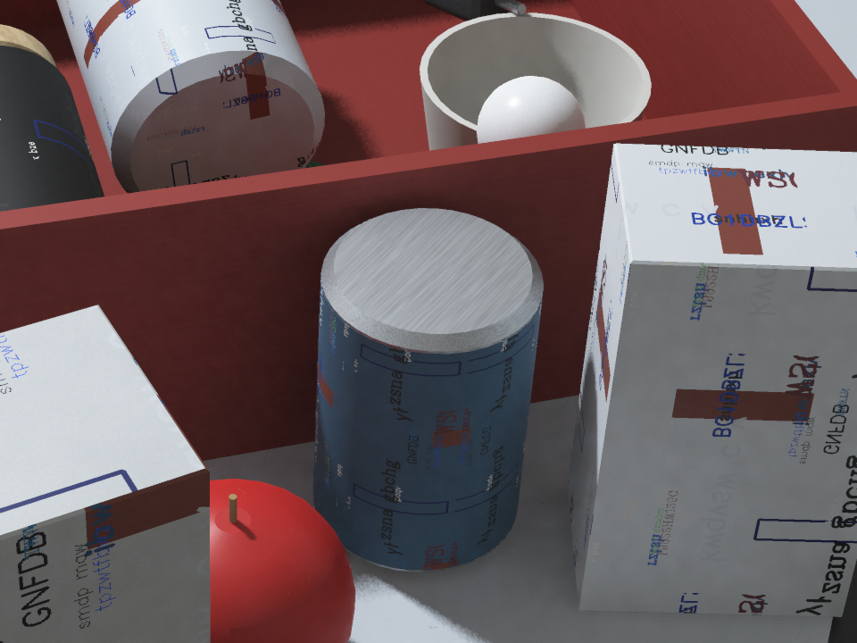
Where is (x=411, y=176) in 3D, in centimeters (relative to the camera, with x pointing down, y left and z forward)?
(-5.0, 0.6, 78.9)

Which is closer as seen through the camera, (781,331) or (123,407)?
(123,407)

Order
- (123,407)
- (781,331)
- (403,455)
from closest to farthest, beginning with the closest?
(123,407), (781,331), (403,455)

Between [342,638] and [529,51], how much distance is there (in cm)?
29.9

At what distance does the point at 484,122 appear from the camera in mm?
831

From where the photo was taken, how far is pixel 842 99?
835 mm

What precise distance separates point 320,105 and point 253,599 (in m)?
0.24

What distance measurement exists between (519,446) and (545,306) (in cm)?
7.5

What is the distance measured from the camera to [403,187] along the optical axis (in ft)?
2.59

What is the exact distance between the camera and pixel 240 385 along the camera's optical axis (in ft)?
2.71

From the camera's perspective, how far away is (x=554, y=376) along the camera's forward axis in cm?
87.4

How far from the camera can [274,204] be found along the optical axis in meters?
0.78

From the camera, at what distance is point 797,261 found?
2.307 ft

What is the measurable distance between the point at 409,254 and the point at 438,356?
46 mm

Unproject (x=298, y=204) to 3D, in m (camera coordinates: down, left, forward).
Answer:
(-0.040, 0.044, 0.781)

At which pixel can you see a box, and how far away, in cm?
(720,386), 73.2 cm

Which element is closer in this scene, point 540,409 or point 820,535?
point 820,535

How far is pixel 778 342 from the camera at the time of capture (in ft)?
2.36
